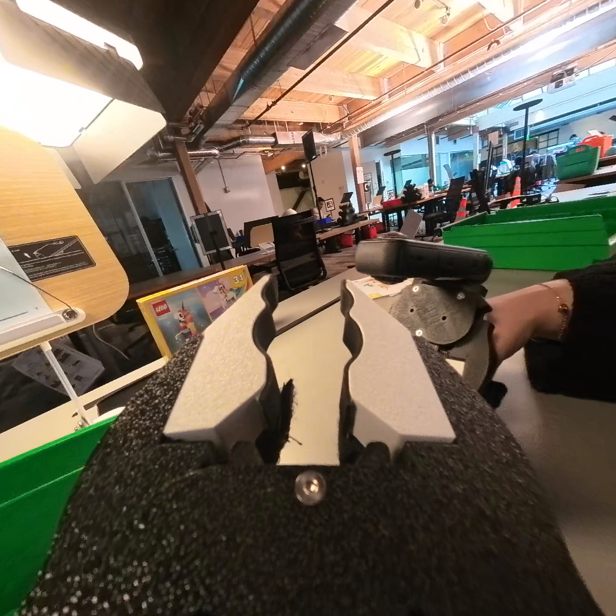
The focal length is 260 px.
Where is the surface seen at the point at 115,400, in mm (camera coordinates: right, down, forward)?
(-308, 148, 412)

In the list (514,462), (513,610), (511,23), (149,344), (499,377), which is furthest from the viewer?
(511,23)

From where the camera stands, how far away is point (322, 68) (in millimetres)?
4760

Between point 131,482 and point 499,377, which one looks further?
point 499,377

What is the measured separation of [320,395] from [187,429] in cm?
26.8

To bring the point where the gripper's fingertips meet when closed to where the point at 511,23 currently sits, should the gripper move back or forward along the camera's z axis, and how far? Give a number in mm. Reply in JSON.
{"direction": "forward", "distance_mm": 3904}

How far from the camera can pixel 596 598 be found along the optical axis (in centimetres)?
12.8

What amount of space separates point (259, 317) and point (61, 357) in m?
2.381

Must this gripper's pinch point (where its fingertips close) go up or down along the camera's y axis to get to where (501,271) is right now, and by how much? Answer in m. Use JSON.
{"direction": "up", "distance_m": 0.063}

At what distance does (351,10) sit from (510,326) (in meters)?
5.031

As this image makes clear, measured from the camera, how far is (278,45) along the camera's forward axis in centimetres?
269.7

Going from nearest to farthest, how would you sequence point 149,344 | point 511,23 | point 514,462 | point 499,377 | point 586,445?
point 514,462 < point 586,445 < point 499,377 < point 149,344 < point 511,23

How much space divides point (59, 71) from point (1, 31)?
41 millimetres

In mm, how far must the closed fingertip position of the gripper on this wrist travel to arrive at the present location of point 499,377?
258

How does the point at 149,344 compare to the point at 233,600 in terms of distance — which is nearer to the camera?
the point at 233,600

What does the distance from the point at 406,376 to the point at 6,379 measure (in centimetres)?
442.6

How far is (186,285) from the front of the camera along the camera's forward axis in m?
0.437

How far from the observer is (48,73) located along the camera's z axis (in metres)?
0.266

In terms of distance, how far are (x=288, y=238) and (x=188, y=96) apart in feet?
10.284

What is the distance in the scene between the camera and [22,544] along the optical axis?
172 mm

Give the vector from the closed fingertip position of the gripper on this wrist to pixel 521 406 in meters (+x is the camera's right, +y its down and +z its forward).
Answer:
(0.197, 0.106, 0.087)

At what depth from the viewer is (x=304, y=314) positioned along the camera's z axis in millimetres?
590

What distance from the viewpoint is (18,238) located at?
0.867 feet

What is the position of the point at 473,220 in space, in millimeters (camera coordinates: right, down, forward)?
(449, -238, 702)

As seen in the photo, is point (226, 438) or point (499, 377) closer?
point (226, 438)

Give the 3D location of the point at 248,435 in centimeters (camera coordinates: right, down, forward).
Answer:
(-1.6, 3.4, 7.0)

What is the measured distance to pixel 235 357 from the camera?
84mm
